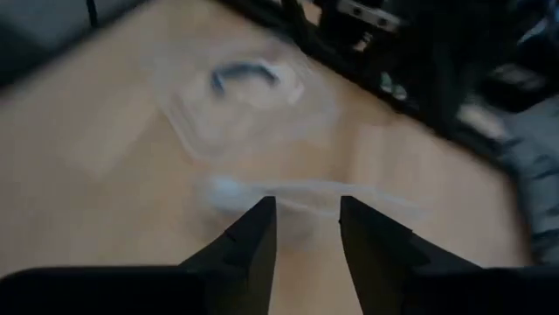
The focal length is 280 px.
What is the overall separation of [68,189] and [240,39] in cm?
32.3

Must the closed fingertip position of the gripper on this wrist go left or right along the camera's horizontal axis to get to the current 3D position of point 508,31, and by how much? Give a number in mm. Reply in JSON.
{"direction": "right", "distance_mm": 136}

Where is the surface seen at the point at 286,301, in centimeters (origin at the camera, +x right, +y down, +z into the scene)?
(0.4, 14.0, 27.7)

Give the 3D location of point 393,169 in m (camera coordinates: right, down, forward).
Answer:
(0.173, 0.017, 0.440)

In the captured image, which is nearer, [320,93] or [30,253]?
[30,253]

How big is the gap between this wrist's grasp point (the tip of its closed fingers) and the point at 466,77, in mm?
148

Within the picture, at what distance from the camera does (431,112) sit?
0.181m

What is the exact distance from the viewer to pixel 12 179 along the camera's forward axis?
0.239 meters

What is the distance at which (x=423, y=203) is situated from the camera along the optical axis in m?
0.427

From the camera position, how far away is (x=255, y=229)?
0.075 metres

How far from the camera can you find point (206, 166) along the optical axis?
317mm

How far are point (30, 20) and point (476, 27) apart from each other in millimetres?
452

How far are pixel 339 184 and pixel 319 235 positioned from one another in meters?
0.083

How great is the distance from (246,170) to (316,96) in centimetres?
19.2

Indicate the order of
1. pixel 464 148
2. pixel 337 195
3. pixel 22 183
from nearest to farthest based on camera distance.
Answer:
pixel 22 183, pixel 337 195, pixel 464 148

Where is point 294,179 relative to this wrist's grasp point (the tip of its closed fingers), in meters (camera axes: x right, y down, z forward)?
(0.005, 0.008, 0.246)

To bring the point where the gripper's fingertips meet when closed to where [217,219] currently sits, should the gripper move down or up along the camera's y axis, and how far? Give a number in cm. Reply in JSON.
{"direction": "down", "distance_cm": 4.4}

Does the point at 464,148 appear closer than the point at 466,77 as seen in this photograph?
No

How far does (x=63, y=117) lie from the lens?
282 millimetres

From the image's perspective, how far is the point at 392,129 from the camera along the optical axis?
0.493 m

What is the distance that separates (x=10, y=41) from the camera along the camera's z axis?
30.3 cm

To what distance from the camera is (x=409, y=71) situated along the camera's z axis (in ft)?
0.684

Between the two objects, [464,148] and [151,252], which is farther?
[464,148]

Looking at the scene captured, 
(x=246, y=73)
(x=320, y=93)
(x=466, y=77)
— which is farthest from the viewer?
(x=320, y=93)

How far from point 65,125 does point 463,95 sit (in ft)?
1.137

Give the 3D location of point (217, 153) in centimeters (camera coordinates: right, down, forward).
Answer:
(-7.6, -0.6, 33.1)

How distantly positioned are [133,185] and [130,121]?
78mm
